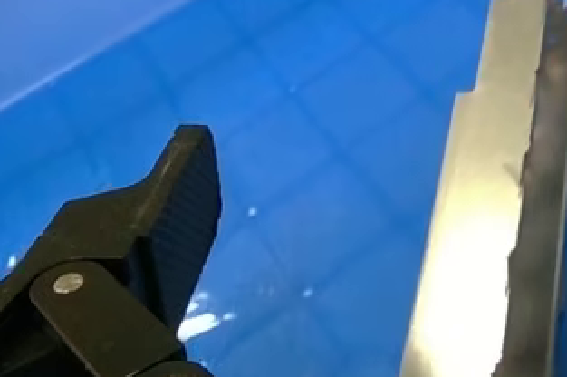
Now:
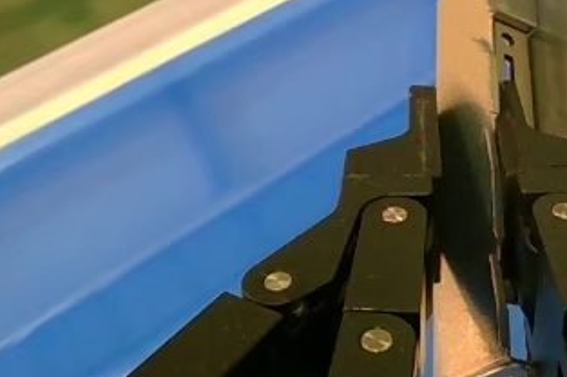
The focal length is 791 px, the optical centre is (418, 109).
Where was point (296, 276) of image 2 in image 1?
on the gripper
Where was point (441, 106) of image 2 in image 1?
moved
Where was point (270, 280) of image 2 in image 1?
on the gripper
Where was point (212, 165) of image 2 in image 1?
out of view
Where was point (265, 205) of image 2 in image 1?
out of view
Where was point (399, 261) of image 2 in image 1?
on the gripper
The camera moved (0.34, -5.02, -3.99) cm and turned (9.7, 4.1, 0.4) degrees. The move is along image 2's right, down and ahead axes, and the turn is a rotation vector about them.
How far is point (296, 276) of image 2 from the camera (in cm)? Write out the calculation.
Same point in image 1: it moves with the camera, so can't triangulate
Depth by eye ≈ 11.0 cm
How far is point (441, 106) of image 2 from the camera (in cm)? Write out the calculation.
Same point in image 1: it moved, so can't triangulate
Depth by eye ≈ 17.5 cm
